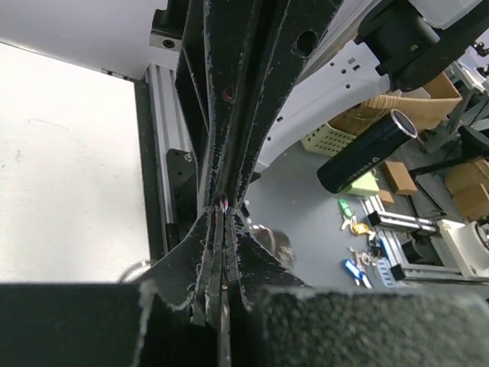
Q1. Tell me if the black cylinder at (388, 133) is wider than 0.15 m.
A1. no

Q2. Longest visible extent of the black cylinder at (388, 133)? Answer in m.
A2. I'd guess 0.213 m.

